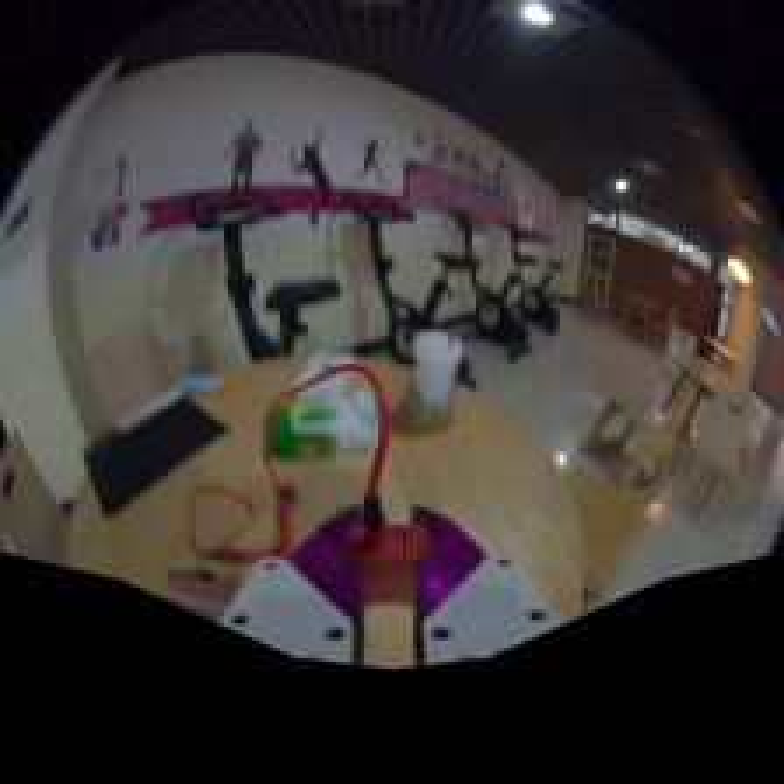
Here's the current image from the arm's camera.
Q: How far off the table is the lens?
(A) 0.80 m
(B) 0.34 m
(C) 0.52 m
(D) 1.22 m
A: B
